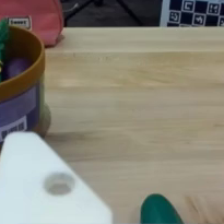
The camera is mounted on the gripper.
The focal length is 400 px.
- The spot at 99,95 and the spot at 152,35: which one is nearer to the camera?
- The spot at 99,95
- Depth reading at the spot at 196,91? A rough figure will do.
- Approx. 0.51 metres
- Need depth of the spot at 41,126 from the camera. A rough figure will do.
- Approx. 0.45 metres
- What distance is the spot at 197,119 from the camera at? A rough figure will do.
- Approx. 0.47 metres
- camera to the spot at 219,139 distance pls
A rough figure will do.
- Approx. 0.44 metres
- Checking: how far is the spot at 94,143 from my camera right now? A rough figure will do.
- Approx. 0.43 metres
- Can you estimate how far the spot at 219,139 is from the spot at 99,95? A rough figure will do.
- Approx. 0.16 metres
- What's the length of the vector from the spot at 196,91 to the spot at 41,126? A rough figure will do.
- Approx. 0.20 metres
